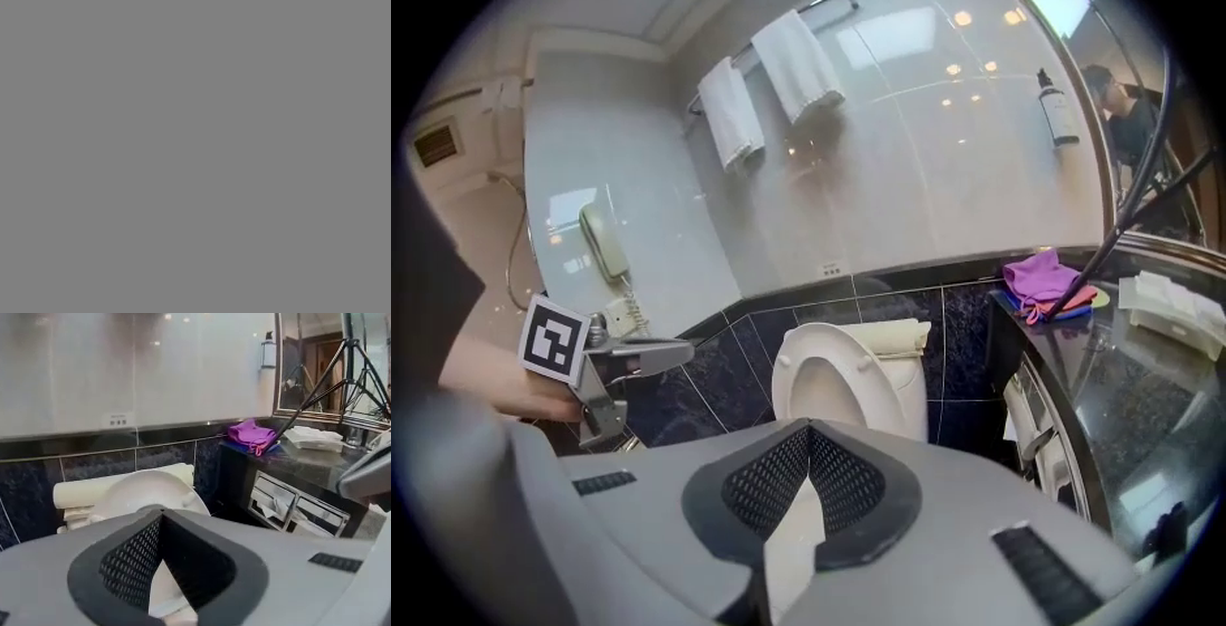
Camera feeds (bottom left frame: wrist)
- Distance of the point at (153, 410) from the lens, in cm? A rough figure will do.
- about 49 centimetres
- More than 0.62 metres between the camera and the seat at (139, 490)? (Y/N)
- N
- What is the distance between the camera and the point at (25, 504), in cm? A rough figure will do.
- about 38 centimetres
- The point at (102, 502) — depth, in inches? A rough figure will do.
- about 13 inches
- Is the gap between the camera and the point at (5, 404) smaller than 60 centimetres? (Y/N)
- Y
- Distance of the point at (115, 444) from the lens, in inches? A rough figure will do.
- about 18 inches
